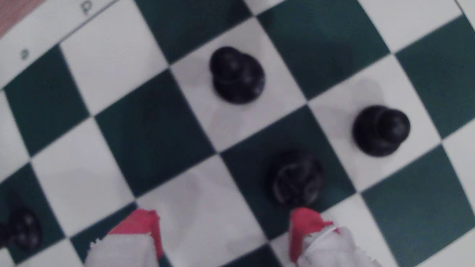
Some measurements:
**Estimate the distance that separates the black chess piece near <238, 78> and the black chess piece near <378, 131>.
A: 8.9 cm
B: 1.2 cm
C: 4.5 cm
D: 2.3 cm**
C: 4.5 cm

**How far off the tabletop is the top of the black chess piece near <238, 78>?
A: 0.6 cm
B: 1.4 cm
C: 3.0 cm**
C: 3.0 cm

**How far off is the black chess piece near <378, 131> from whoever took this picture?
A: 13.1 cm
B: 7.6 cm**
A: 13.1 cm

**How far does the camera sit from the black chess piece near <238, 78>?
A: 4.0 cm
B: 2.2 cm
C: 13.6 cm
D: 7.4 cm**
C: 13.6 cm

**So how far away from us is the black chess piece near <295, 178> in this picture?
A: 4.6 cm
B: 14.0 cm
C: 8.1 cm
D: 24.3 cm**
B: 14.0 cm

